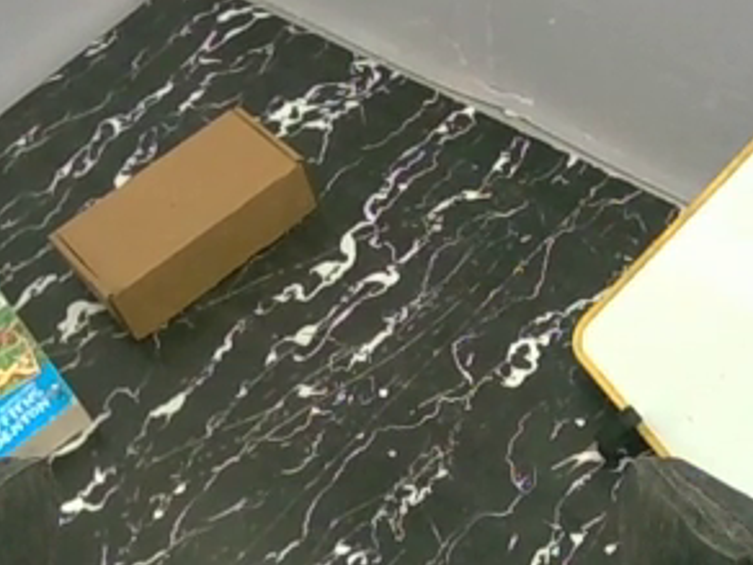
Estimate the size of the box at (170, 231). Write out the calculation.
Actual size ≈ 18.3 cm
Opposite edges: (94, 289), (286, 145)
Size in pixels = √((286 − 94)² + (289 − 145)²) = 240 px
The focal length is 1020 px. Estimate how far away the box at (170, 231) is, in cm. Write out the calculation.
Distance from the camera = focal length × actual size ÷ size in pixels = 1020 × 18.3 ÷ 240 = 77.8 cm
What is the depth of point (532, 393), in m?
0.689
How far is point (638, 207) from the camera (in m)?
0.765
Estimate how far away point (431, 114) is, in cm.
85.6
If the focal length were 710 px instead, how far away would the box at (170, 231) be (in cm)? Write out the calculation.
Distance from the camera = focal length × actual size ÷ size in pixels = 710 × 18.3 ÷ 240 = 54.1 cm
